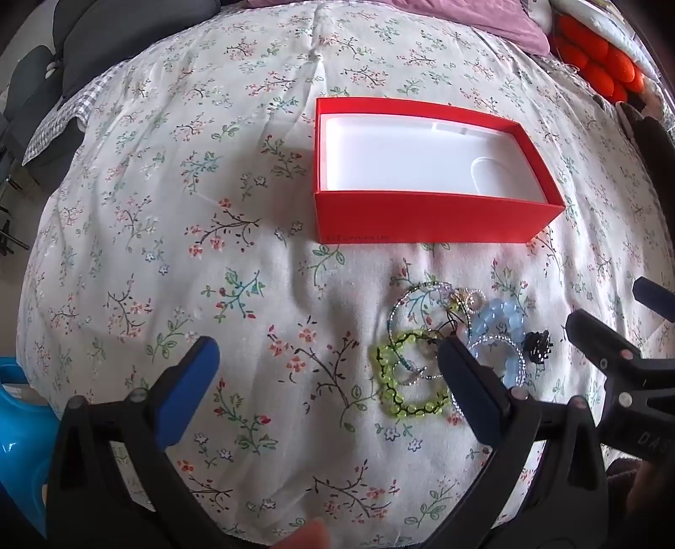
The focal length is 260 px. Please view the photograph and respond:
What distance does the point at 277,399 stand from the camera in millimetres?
140

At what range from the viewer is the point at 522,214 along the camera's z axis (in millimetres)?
136

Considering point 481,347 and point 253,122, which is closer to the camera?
point 481,347

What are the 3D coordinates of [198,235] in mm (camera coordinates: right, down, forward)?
(-97, -23, 178)

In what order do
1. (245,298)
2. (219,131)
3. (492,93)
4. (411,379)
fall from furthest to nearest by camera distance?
1. (492,93)
2. (219,131)
3. (245,298)
4. (411,379)

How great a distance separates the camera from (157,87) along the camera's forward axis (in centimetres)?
30.6

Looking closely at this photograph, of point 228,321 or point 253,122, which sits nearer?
point 228,321

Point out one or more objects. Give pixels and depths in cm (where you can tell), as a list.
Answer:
- white quilted bedspread (168, 210): 18.9 cm
- yellow-green beaded bracelet (392, 382)
- thin clear-bead strand (404, 300)

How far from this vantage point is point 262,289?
0.546 ft

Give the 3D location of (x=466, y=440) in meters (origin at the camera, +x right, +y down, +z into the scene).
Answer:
(0.092, 0.114, 0.122)

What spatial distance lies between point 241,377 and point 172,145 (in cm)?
24.3

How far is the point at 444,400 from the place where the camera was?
0.444 feet

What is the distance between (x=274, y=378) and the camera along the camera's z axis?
0.145 metres

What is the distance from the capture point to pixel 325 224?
156 mm

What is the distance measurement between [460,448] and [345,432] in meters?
0.078

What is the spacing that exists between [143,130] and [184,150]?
14.9 cm

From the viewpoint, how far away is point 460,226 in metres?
0.155

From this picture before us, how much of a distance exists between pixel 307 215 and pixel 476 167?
13.5 cm
